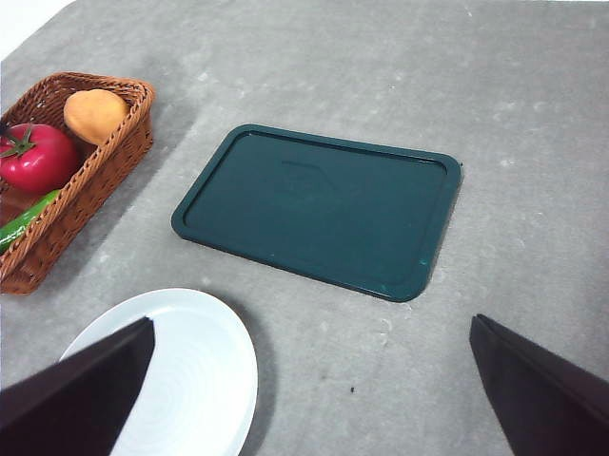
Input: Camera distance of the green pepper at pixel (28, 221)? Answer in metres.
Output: That's 0.440 metres.
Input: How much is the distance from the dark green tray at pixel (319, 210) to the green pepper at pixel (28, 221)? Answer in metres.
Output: Looks like 0.298 metres.
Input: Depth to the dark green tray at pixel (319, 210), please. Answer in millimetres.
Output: Approximately 420 millimetres.
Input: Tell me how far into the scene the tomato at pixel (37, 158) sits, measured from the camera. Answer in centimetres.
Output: Depth: 45.5 centimetres.
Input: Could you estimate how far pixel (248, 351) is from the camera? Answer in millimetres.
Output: It's 338 millimetres away.
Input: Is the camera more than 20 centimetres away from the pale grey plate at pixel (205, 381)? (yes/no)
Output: yes
